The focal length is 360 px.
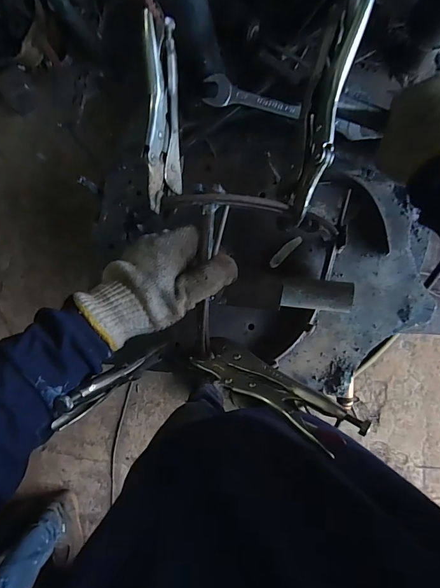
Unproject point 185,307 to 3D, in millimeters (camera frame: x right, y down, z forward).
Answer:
(-31, 13, 323)

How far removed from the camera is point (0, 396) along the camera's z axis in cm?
25.6

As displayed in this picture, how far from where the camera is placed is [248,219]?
45.6 centimetres

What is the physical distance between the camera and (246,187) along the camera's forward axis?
1.570ft

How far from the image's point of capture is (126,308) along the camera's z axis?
311 mm

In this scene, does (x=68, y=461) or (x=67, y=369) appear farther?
(x=68, y=461)

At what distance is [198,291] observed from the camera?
1.045 ft

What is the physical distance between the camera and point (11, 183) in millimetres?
1469

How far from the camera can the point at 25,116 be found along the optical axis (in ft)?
4.791

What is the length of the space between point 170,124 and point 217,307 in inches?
8.13

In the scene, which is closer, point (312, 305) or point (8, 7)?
point (312, 305)

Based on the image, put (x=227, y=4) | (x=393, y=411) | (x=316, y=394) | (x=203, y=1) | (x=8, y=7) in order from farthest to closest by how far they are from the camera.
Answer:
(x=8, y=7) → (x=393, y=411) → (x=227, y=4) → (x=203, y=1) → (x=316, y=394)

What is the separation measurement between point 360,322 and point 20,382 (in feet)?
1.162

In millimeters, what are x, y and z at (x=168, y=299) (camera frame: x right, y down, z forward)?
(-45, 6, 314)

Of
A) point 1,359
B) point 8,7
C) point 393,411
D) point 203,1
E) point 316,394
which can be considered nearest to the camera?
point 1,359

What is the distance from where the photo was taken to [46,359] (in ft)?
0.902

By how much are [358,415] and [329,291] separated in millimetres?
994

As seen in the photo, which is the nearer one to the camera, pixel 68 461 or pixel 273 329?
pixel 273 329

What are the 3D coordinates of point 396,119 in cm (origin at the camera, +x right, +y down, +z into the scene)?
(16.8, -16.4, 37.1)

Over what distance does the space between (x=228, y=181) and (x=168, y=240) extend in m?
0.176

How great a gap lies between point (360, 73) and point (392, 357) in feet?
3.092

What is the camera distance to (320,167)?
0.334m

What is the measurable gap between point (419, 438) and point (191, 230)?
1.194 meters
